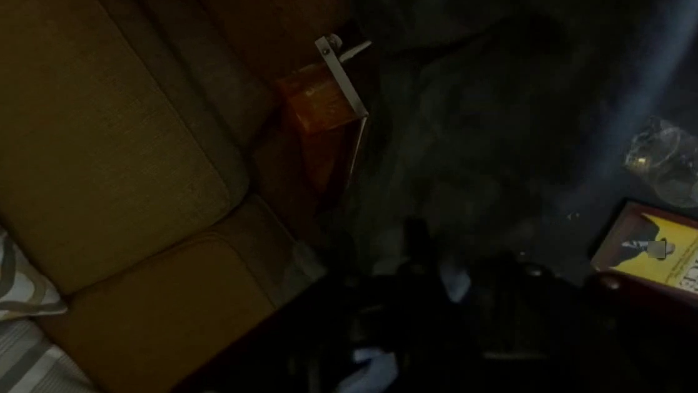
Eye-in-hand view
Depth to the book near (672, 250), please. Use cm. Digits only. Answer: 53.5
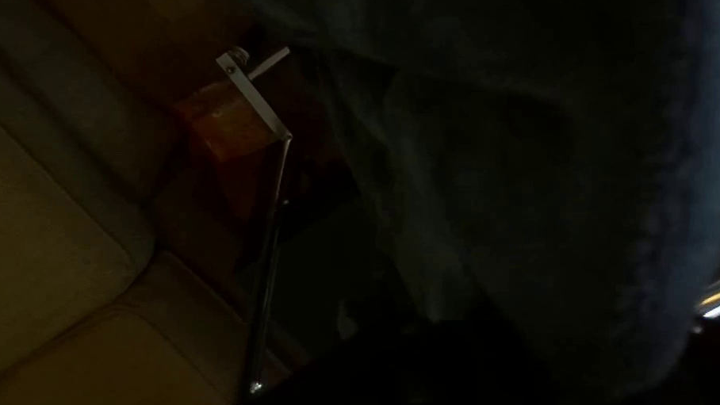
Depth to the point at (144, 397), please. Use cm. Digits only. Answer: 91.2
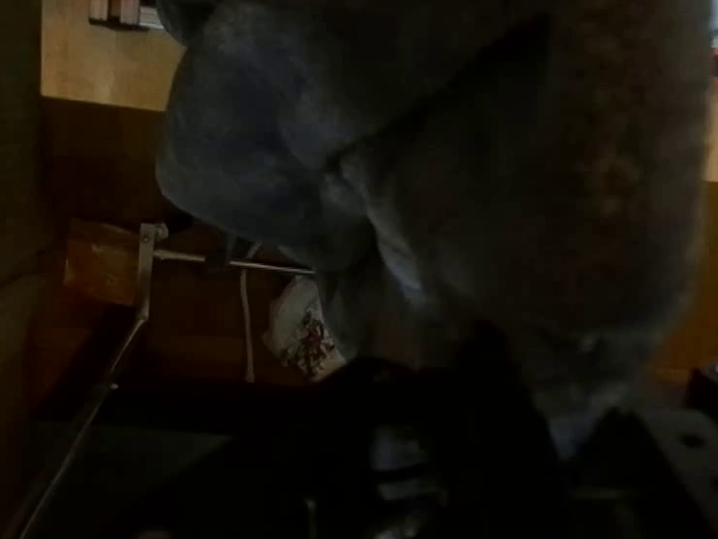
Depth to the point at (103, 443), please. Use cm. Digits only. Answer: 104.4
